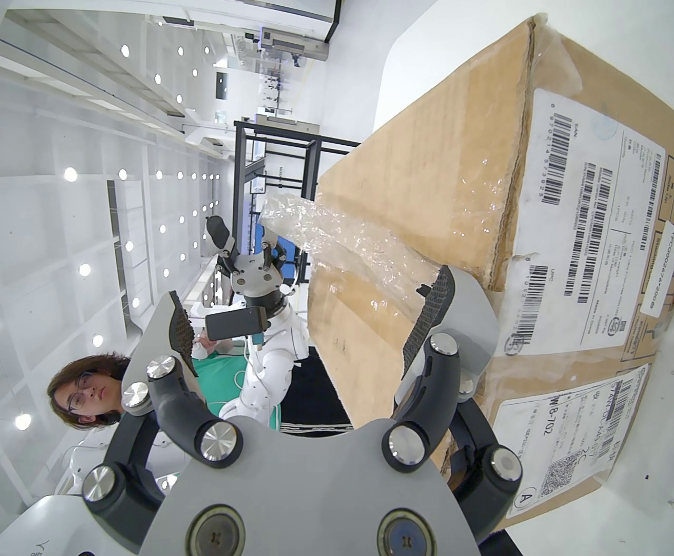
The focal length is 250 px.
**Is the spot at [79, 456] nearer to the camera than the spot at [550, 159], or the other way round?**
The spot at [550, 159]

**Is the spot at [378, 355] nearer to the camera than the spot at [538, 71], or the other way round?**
The spot at [538, 71]

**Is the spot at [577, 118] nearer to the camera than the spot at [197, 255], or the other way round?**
The spot at [577, 118]

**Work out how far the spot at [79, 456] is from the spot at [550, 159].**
68 centimetres

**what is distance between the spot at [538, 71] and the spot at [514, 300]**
9 centimetres

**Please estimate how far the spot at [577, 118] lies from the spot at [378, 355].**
16 centimetres

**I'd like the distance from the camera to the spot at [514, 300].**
10 centimetres

